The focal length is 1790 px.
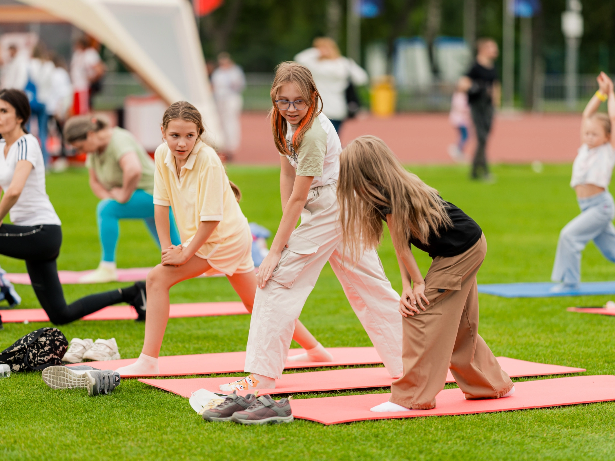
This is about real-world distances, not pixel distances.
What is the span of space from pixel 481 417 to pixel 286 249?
1.49 metres

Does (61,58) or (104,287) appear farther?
(61,58)

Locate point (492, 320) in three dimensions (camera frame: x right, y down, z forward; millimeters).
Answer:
(1410, 689, 13682)

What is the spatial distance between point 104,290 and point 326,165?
683 centimetres

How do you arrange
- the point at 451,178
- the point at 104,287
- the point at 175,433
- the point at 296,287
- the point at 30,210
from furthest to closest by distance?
the point at 451,178 → the point at 104,287 → the point at 30,210 → the point at 296,287 → the point at 175,433

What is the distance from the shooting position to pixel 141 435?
787 cm

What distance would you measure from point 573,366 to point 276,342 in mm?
2380

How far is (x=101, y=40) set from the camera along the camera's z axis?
35.6 metres

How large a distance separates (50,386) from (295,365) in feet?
5.99

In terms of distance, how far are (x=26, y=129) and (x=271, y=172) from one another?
2512 cm

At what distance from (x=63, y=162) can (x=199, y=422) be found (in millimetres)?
30373

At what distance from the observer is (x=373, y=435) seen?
788cm

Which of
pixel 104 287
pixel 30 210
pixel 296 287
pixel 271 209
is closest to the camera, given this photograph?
pixel 296 287

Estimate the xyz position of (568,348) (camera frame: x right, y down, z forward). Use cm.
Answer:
(172, 78, 1181)

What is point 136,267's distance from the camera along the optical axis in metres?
18.6

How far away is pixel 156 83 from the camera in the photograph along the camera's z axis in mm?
36152

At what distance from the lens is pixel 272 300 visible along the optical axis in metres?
9.24

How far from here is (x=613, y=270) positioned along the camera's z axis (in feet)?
60.8

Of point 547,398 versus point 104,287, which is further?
point 104,287

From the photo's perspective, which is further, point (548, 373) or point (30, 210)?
point (30, 210)

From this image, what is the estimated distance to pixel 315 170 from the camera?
29.5ft

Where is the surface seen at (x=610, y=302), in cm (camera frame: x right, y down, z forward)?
(242, 57, 1435)

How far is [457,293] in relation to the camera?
858 centimetres
